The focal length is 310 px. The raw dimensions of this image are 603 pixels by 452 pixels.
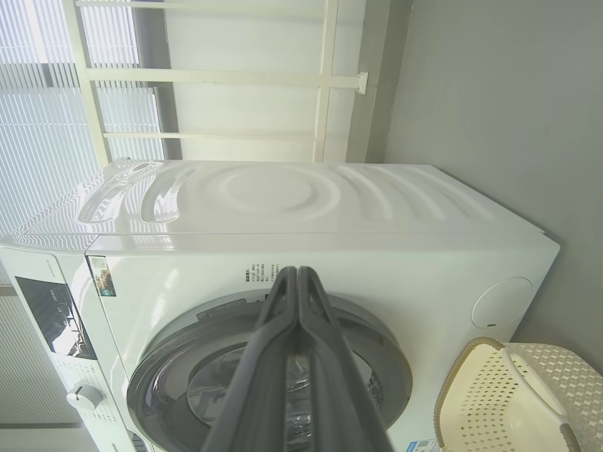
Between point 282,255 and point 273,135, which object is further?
point 273,135

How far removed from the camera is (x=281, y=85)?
1.27m

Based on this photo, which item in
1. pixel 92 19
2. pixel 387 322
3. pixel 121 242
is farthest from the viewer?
pixel 92 19

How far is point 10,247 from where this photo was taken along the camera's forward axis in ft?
1.25

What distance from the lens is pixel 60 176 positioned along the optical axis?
4.389 feet

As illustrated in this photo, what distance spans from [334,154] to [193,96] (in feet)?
2.10

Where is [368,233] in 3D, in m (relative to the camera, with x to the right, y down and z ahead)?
(0.100, 0.011, 0.474)

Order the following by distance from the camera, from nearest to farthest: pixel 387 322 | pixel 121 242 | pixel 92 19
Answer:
pixel 121 242 → pixel 387 322 → pixel 92 19

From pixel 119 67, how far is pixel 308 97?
73.8 cm

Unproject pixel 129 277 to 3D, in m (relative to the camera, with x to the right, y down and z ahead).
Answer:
(-0.233, 0.069, 0.399)

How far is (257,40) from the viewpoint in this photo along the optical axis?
120.0 centimetres

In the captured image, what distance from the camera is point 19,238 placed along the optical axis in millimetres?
393

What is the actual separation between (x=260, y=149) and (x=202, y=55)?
40.9 centimetres

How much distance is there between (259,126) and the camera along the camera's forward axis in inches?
52.61

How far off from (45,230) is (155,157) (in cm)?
101.2

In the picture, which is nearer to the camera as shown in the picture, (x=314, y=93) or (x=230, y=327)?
(x=230, y=327)

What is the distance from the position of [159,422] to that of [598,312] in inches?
27.80

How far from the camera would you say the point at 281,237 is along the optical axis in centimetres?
44.8

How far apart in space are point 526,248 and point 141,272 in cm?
55.7

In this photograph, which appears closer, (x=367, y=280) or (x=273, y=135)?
(x=367, y=280)

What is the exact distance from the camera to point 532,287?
0.50m

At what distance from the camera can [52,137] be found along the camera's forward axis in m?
1.27

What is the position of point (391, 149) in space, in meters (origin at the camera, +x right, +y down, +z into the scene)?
(0.321, -0.277, 1.148)
